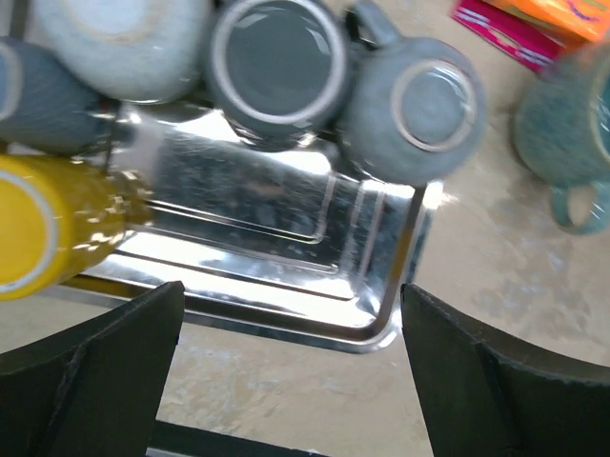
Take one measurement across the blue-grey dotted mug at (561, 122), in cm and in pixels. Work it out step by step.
Physical span ≈ 12.6 cm
Opposite edges: (561, 58), (561, 226)
Apparent span = 226 − 58 = 168 px
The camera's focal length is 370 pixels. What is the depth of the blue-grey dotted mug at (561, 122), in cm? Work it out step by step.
Distance from the camera = focal length × physical span ÷ apparent span = 370 × 12.6 ÷ 168 = 27.8 cm
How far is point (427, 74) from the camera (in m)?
0.218
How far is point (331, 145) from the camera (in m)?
0.303
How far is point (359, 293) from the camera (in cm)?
32.5
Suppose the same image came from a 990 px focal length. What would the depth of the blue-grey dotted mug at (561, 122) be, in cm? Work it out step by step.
Distance from the camera = focal length × physical span ÷ apparent span = 990 × 12.6 ÷ 168 = 74.2 cm
